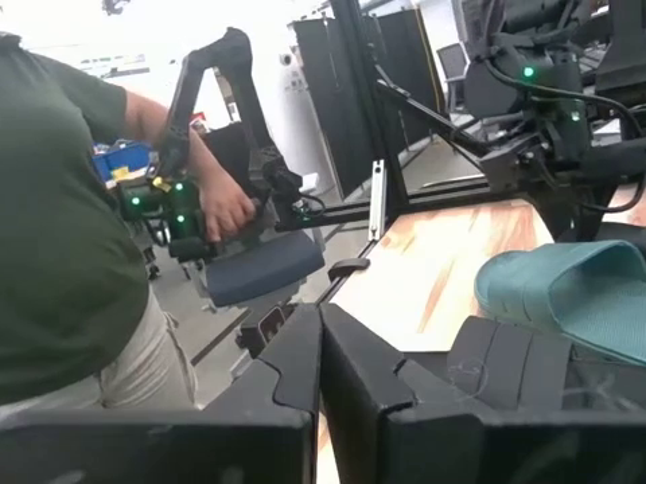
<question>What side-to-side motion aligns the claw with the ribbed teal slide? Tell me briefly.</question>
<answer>For the ribbed teal slide: 22.9 cm to the right.</answer>
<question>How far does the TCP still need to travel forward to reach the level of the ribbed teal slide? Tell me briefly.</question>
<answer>Around 21.8 cm to go.</answer>
